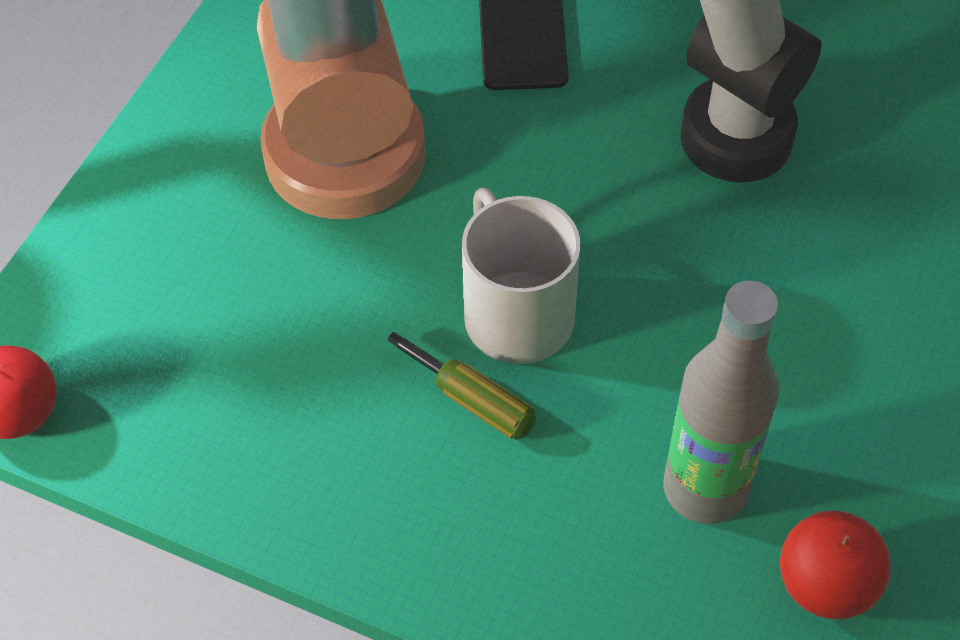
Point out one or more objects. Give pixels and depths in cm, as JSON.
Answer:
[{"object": "mug", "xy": [519, 259], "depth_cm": 116.4}]

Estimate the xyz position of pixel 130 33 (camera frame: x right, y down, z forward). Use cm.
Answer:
(-52.7, -43.2, 232.5)

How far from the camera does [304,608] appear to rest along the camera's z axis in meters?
1.060

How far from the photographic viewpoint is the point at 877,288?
117.2 cm

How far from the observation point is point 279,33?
1.094 meters

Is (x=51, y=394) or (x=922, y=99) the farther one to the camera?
(x=922, y=99)

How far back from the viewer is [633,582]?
104.2cm

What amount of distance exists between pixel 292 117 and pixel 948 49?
0.572 metres

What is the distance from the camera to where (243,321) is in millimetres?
1161

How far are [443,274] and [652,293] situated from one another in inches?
6.30

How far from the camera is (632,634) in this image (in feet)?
3.354

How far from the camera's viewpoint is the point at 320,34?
3.521 ft

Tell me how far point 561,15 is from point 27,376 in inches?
21.53

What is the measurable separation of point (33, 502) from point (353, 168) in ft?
2.957

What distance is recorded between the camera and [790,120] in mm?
1218

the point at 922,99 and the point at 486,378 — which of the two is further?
the point at 922,99

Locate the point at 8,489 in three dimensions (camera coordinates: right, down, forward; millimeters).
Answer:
(-583, 210, 1907)

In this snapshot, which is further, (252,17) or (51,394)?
(252,17)
